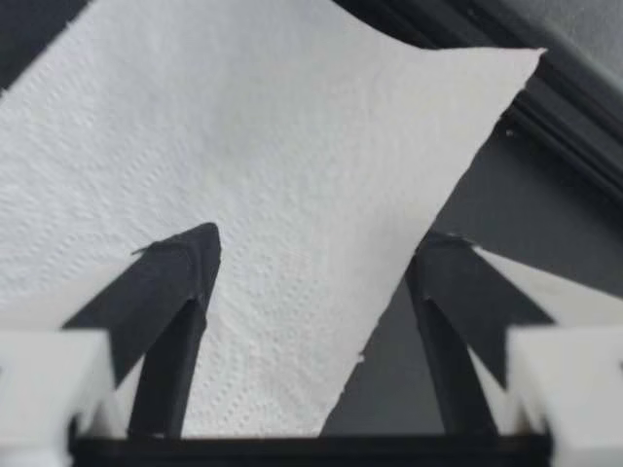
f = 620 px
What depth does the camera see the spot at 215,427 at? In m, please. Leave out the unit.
0.199
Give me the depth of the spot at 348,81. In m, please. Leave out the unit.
0.220
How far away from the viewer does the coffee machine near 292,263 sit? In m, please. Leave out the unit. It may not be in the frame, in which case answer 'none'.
none
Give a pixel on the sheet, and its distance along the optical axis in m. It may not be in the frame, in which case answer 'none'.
292,175, 0.212 meters
